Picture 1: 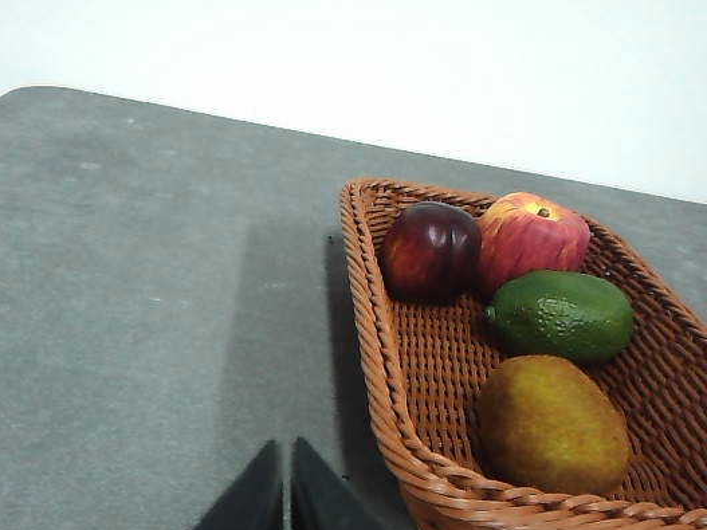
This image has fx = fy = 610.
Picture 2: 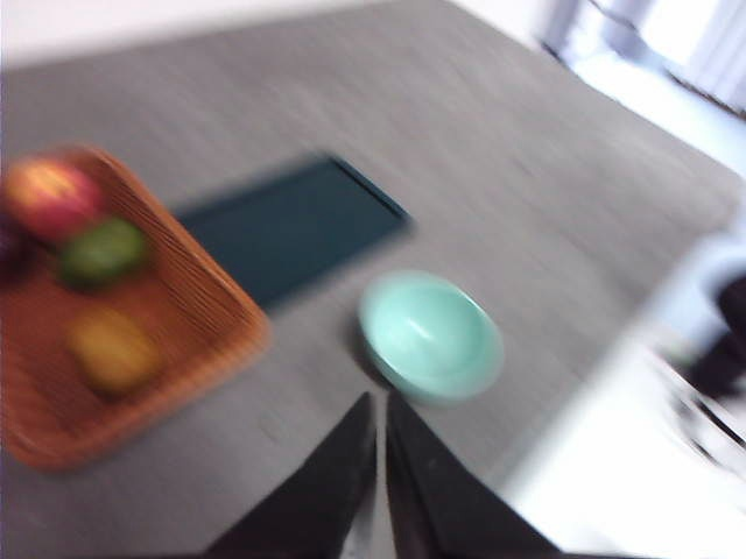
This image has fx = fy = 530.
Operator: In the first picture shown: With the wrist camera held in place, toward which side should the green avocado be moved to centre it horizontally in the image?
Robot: left
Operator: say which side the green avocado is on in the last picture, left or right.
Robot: left
